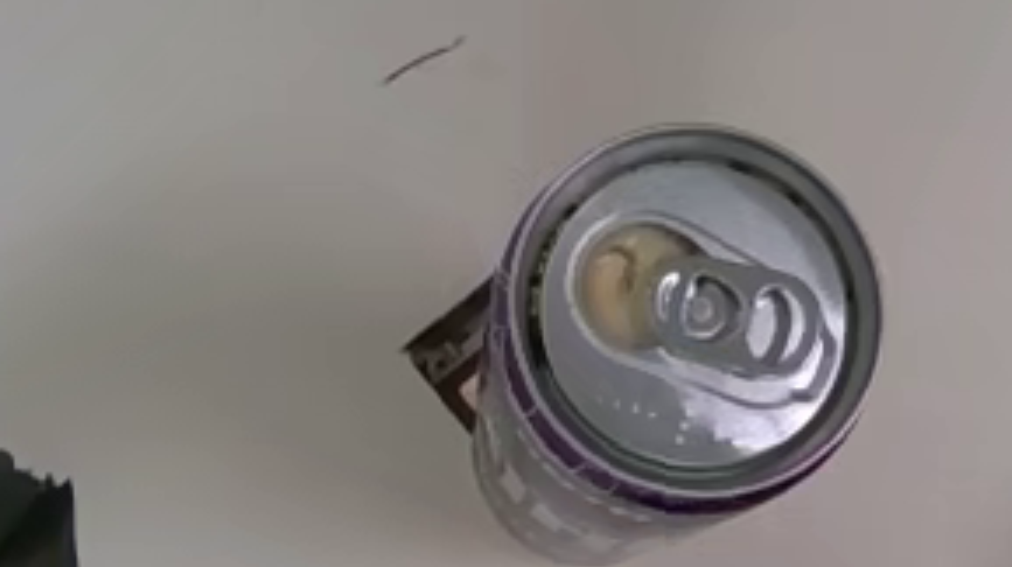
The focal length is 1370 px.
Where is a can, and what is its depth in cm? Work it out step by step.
Pixel: (684, 320)
Endpoints: (488, 344), (877, 344)
Size in pixels = 877 - 488 = 389 px
Physical size ≈ 5.6 cm
Depth = focal length × physical size / size in pixels = 1370 × 5.6 / 389 = 19.7 cm
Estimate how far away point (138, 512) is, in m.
0.322
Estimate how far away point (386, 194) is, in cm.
34.4
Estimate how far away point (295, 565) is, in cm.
32.6
